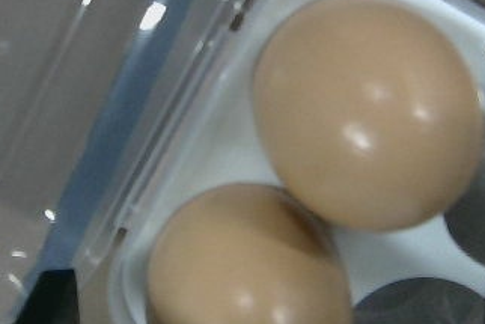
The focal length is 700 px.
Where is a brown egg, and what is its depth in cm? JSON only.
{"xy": [250, 312], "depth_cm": 12.5}
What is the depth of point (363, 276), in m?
0.15
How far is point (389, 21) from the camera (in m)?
0.12
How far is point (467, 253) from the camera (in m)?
0.15
